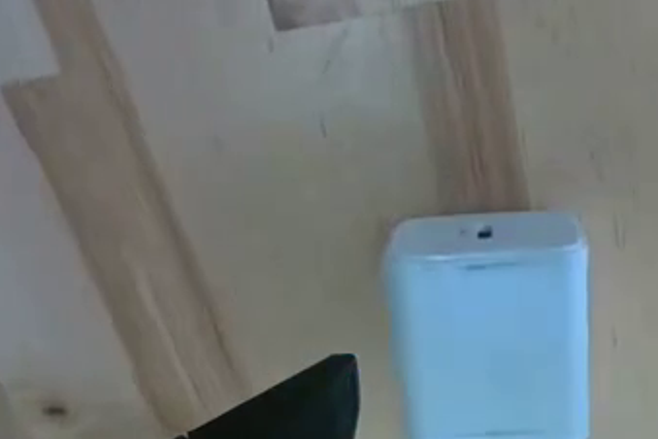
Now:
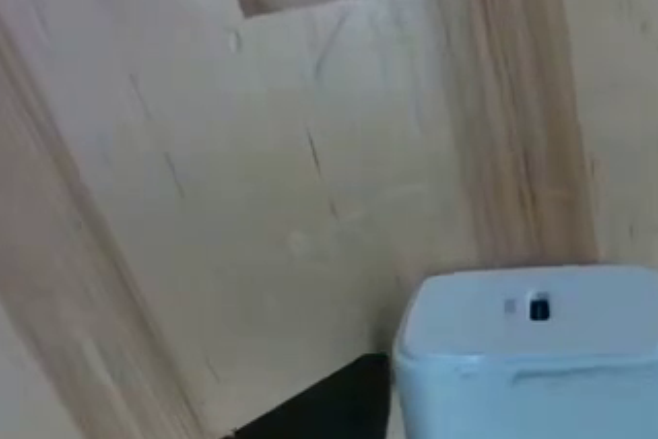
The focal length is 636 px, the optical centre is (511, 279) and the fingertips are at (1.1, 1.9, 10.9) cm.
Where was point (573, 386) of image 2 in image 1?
[505, 276]
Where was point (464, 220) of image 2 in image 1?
[431, 179]
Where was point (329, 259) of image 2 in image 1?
[331, 210]
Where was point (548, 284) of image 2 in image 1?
[492, 221]
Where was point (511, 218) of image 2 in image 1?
[465, 178]
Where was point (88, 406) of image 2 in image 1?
[137, 334]
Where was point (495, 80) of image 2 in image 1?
[453, 81]
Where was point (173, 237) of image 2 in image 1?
[217, 197]
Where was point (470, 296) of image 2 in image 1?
[435, 229]
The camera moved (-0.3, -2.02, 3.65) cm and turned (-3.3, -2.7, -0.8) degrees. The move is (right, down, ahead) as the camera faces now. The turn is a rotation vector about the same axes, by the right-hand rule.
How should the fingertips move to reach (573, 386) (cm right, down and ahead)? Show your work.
Same point in image 1: (505, 276)
Lens distortion: small
Without the rotation = (505, 276) rotated by (3.3, 2.7, 0.8) degrees = (535, 239)
Disparity in y = 239 - 386 = -147 px
Pixels from centre = 239 - 279 = -40 px
Depth = (focal length · move down - pixels from centre · move ahead) / disparity = (636 · (-2.02) - (-40) · 3.65) / (-147) = (-1284.72 - (-146)) / (-147) = -1138.72 / (-147) = 7.7 cm
Right of the camera = (x - centre x) · depth / focal length = (573 - 511) · 7.7 / 636 = 0.8 cm
Down from the camera = (y - centre y) · depth / focal length = (386 - 279) · 7.7 / 636 = 1.3 cm
Offset = (right, down, depth) - fingertips = (0.8, 1.3, 7.7) - (1.1, 1.9, 10.9) = (-0.3, -0.6, -3.2) cm
Is that point where the fingertips would close? maybe
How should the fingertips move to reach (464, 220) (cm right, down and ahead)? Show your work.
Same point in image 1: (431, 179)
Lens distortion: small
Without the rotation = (431, 179) rotated by (3.3, 2.7, 0.8) degrees = (462, 141)
Disparity in y = 141 - 220 = -79 px
Pixels from centre = 141 - 279 = -138 px
Depth = (focal length · move down - pixels from centre · move ahead) / disparity = (636 · (-2.02) - (-138) · 3.65) / (-79) = (-1284.72 - (-503.7)) / (-79) = -781.02 / (-79) = 9.9 cm
Right of the camera = (x - centre x) · depth / focal length = (464 - 511) · 9.9 / 636 = -0.7 cm
Down from the camera = (y - centre y) · depth / focal length = (220 - 279) · 9.9 / 636 = -0.9 cm
Offset = (right, down, depth) - fingertips = (-0.7, -0.9, 9.9) - (1.1, 1.9, 10.9) = (-1.8, -2.8, -1.0) cm
Is that point where the fingertips would close? no
